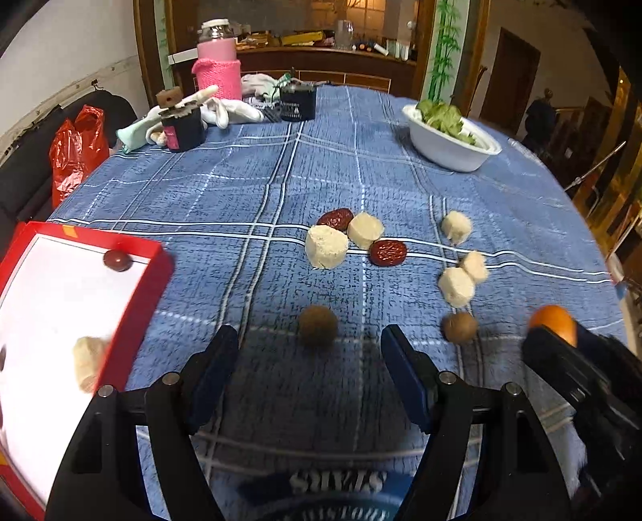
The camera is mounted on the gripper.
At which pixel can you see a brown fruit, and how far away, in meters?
318,331, 0.132 m
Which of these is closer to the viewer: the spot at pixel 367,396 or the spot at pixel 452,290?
The spot at pixel 367,396
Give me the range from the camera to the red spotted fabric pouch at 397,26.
I don't see any red spotted fabric pouch in this image.
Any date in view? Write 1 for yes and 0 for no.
1
